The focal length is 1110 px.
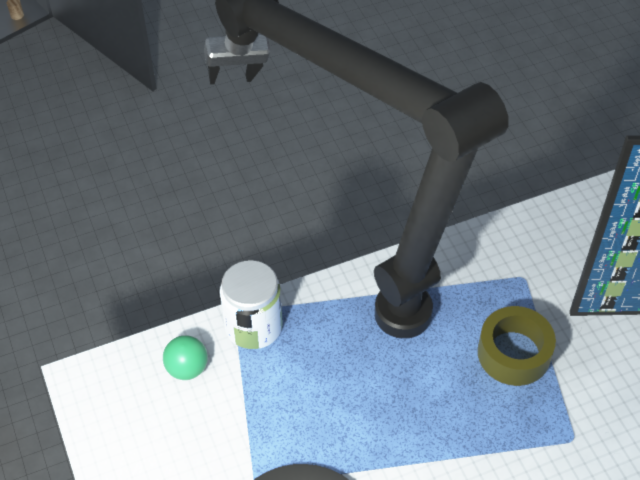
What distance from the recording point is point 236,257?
2.683m

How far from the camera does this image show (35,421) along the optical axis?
2425 millimetres

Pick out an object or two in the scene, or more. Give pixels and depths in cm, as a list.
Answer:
- ball [185, 357]: 161.8 cm
- jar [251, 304]: 159.9 cm

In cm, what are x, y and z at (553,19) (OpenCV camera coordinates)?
(66.7, -62.9, 317.5)

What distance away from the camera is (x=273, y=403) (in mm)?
1640

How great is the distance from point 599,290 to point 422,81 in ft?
1.412

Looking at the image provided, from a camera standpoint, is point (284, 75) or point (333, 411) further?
point (284, 75)

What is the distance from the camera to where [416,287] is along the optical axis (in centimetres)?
161.3

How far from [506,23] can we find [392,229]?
813mm

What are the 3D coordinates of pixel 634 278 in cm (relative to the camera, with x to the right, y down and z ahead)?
(43.1, 5.3, 152.4)

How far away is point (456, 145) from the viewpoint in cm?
125.2

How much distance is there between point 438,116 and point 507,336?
21.91 inches

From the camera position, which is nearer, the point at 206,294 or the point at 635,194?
the point at 635,194

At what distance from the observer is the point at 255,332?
5.415ft

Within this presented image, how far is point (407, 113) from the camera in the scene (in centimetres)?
134.4

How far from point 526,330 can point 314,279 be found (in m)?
0.341

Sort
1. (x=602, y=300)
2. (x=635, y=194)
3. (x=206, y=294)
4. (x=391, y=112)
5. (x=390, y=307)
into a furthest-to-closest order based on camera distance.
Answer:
(x=391, y=112)
(x=206, y=294)
(x=390, y=307)
(x=602, y=300)
(x=635, y=194)

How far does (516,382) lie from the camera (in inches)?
64.85
